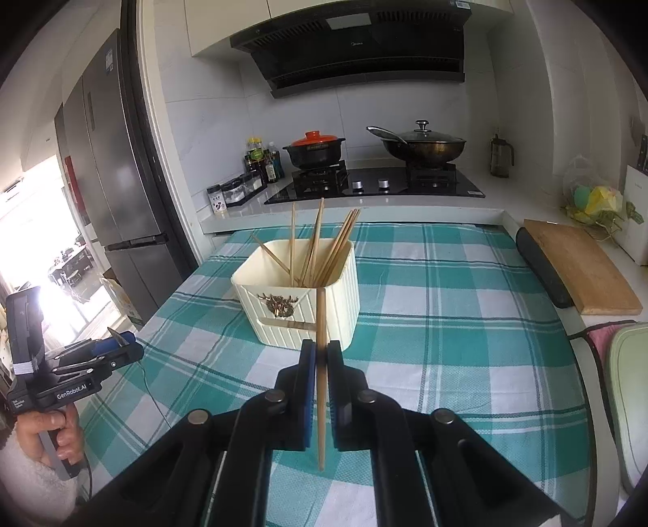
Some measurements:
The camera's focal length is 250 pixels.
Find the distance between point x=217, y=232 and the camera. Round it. Approx. 36 inches
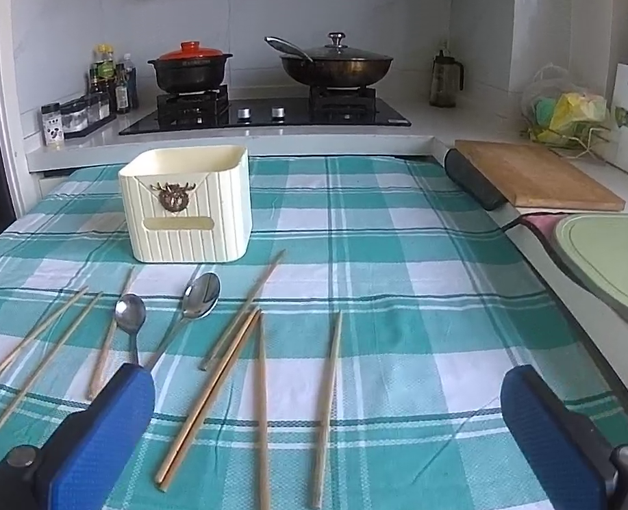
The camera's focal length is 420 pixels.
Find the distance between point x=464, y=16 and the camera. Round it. Approx. 45 inches
